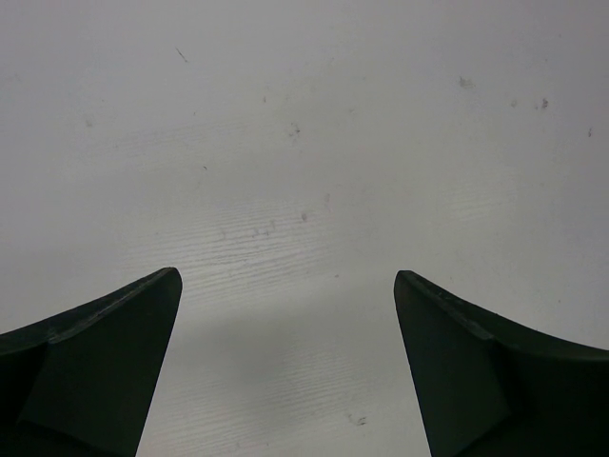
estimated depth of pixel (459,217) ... 369 mm
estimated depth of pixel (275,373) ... 325 mm
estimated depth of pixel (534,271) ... 371 mm
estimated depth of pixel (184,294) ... 325 mm
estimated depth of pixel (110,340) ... 97 mm
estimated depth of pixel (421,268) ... 356 mm
